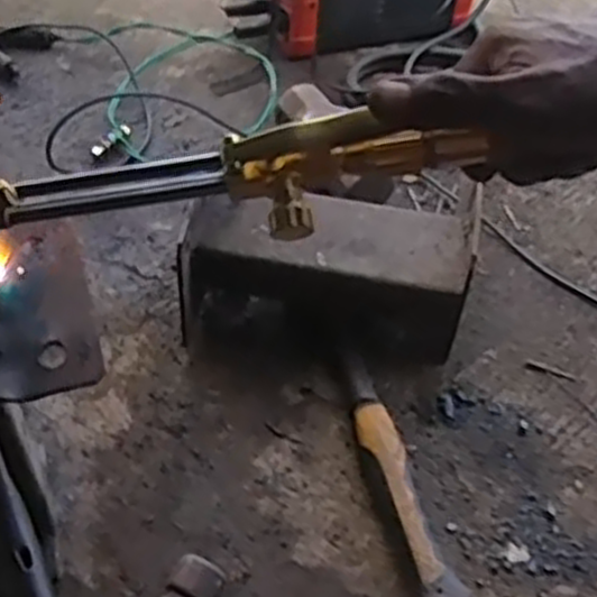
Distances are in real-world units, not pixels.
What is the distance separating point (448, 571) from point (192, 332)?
0.31 m

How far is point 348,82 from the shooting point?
3.354 ft

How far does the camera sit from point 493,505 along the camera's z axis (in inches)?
27.34

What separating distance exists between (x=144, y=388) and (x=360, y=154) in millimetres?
401

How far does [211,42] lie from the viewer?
105.4cm

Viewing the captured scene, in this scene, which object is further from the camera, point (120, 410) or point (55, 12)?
point (55, 12)

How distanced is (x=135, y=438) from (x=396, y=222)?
0.953 feet

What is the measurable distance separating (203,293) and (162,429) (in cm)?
15.2

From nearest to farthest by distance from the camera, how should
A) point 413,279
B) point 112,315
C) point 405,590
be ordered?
point 405,590 → point 413,279 → point 112,315

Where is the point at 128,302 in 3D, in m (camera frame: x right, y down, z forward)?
(-0.161, 0.004, 0.819)

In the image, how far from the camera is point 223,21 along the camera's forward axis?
111.3cm

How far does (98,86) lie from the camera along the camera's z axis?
103.8cm

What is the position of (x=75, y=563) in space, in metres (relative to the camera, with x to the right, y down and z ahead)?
(-0.168, 0.201, 0.652)

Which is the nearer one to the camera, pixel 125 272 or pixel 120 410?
pixel 120 410

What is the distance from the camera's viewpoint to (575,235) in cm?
89.4

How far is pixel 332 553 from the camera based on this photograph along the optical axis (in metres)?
0.67

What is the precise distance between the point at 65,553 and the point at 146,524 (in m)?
0.07

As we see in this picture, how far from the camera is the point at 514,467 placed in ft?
2.35

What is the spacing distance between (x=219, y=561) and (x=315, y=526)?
79 millimetres

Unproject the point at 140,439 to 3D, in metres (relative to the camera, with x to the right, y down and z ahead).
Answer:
(-0.132, 0.118, 0.724)

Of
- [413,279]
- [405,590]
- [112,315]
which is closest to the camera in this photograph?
[405,590]

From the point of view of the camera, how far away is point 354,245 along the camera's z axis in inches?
29.56
